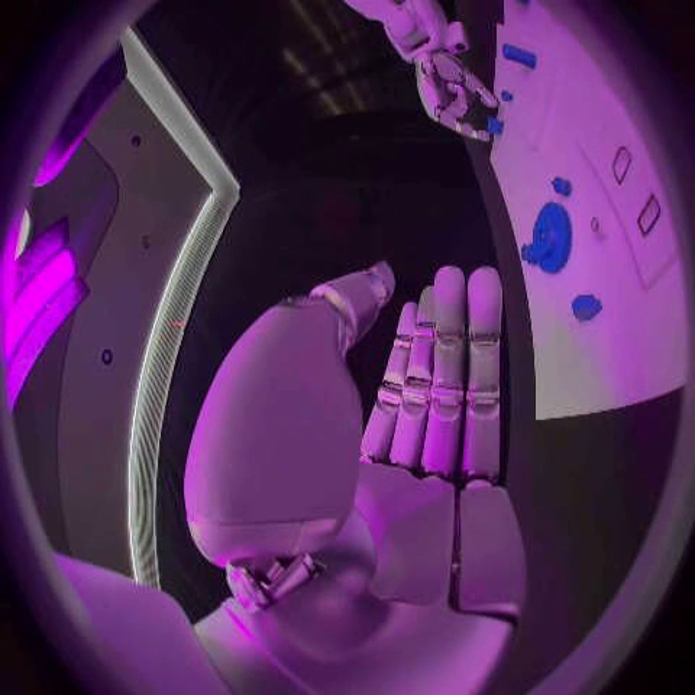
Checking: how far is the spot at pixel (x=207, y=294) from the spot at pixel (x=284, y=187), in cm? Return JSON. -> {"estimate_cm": 85}
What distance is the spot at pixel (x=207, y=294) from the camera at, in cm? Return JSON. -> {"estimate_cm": 113}
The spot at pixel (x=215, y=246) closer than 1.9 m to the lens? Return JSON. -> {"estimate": true}
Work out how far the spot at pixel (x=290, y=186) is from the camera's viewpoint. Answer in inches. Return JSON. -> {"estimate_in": 49}
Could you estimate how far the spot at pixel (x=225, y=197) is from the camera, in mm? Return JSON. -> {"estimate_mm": 1447}
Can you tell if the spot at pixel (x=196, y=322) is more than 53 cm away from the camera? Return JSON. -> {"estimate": true}
